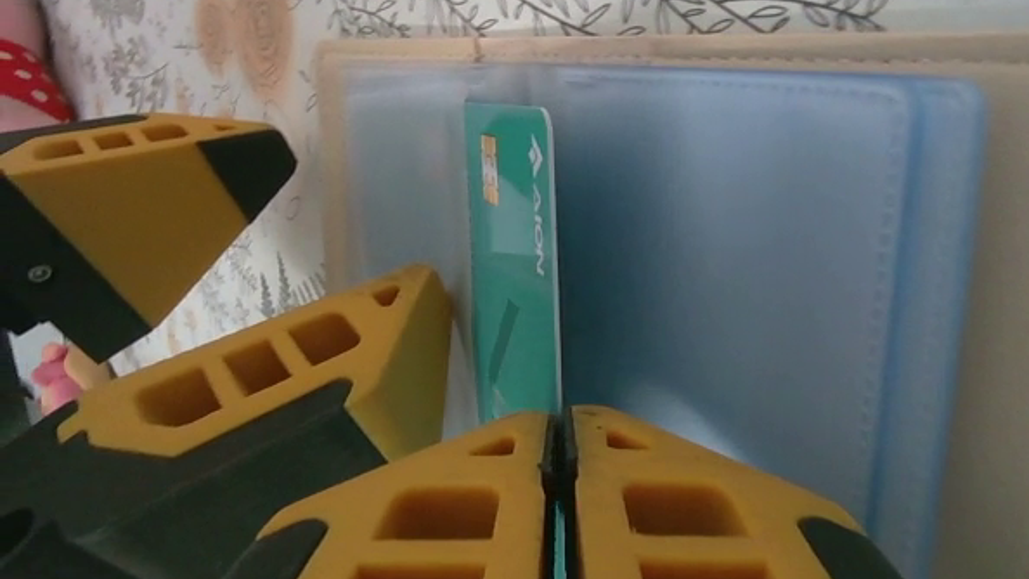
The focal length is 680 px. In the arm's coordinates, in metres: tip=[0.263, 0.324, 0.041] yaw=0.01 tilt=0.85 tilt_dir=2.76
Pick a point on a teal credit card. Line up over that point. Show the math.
Teal credit card: at (517, 248)
Spot straight below the gripper: (658, 394)
Offset right in the image ≈ -0.015 m
Offset up in the image ≈ 0.024 m
Image right, in the arm's axes = (cos(yaw), sin(yaw)) = (cos(0.01), sin(0.01)) = (1.000, 0.010)
Image up, in the arm's axes = (-sin(yaw), cos(yaw)) = (-0.010, 1.000)
Move = offset right · image right + offset up · image up = -0.015 · (1.000, 0.010) + 0.024 · (-0.010, 1.000) = (-0.015, 0.024) m
New position = tip + move = (0.263, 0.324) + (-0.015, 0.024) = (0.248, 0.348) m
Length of the move = √((-0.015)² + 0.024²) = 0.028 m
Lined up to begin with (within 0.02 m)? 0.028 ≥ 0.02, so no
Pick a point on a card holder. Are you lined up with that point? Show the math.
Card holder: at (1021, 300)
Spot straight below the gripper: (658, 394)
Offset right in the image ≈ 0.045 m
Offset up in the image ≈ 0.025 m
Image right, in the arm's axes = (cos(yaw), sin(yaw)) = (cos(0.01), sin(0.01)) = (1.000, 0.010)
Image up, in the arm's axes = (-sin(yaw), cos(yaw)) = (-0.010, 1.000)
Move = offset right · image right + offset up · image up = 0.045 · (1.000, 0.010) + 0.025 · (-0.010, 1.000) = (0.045, 0.025) m
New position = tip + move = (0.263, 0.324) + (0.045, 0.025) = (0.308, 0.349) m
Length of the move = √(0.045² + 0.025²) = 0.051 m
Lined up (within 0.02 m)? 0.051 ≥ 0.02, so no
